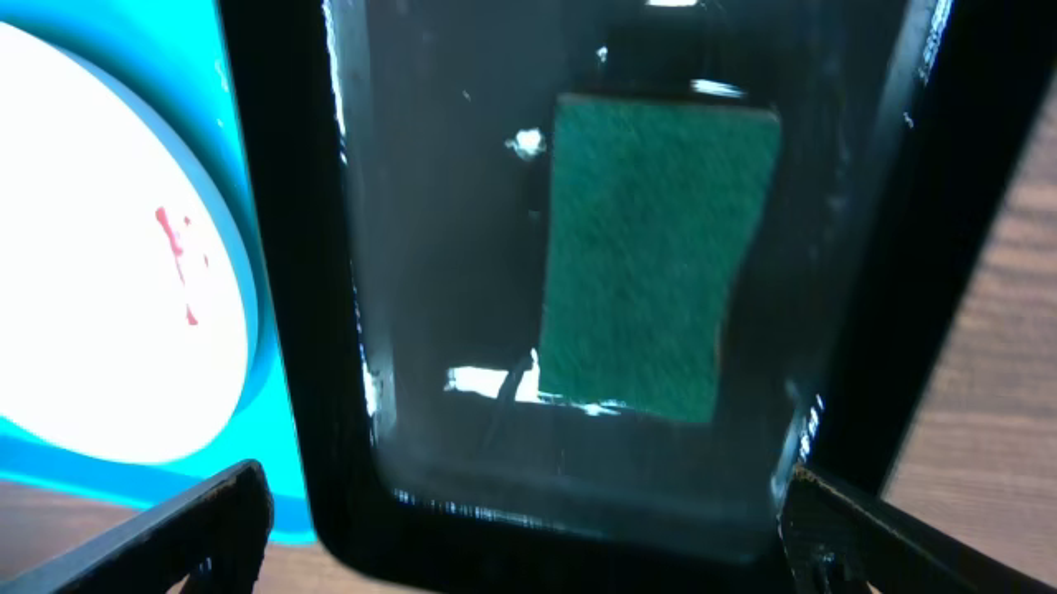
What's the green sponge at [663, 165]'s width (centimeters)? Maybe 5.2 cm.
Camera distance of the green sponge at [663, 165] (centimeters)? Depth: 13.8 cm.
